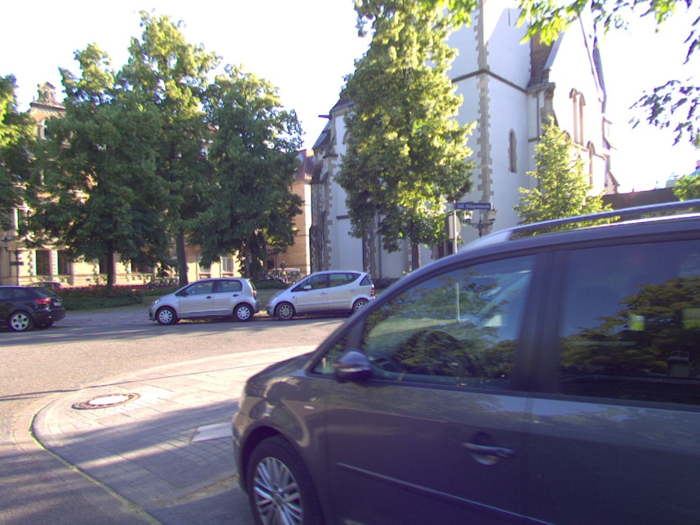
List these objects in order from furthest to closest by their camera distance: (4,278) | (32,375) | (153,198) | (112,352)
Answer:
(4,278) > (153,198) > (112,352) > (32,375)

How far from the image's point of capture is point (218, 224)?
20694 millimetres

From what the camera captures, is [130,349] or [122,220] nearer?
[130,349]

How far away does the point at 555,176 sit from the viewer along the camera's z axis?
23.9 metres

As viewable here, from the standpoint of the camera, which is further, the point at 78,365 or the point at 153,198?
the point at 153,198

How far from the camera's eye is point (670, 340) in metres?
2.58

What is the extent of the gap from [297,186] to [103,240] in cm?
4673

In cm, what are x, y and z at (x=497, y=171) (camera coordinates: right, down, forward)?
(864, -518, 3019)

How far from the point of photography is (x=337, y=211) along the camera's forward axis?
36.2 meters

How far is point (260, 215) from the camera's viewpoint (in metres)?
21.1

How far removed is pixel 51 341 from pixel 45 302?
4.06 metres

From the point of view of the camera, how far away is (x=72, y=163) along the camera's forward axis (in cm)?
2411

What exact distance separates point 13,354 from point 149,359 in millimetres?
3158

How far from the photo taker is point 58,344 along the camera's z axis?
12503mm

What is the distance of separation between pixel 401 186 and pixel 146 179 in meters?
13.5

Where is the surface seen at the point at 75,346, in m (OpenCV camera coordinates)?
(-6.30, 1.87, 12.04)

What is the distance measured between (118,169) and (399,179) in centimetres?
1290

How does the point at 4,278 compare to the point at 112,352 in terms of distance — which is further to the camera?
the point at 4,278

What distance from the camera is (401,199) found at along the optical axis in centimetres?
2175

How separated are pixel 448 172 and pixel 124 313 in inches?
568

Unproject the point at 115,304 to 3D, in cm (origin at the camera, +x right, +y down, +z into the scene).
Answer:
(-1073, 188, 2398)

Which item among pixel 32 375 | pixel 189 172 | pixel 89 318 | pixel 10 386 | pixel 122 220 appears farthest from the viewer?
pixel 189 172

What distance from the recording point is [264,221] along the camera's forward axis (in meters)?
21.0
